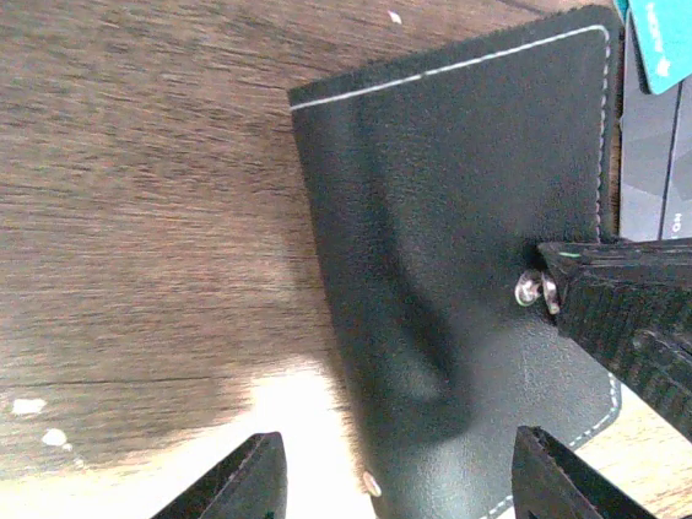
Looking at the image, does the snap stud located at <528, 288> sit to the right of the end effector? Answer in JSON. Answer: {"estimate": true}
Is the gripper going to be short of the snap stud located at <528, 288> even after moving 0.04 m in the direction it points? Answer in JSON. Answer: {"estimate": false}
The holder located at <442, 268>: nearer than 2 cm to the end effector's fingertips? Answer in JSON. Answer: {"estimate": false}
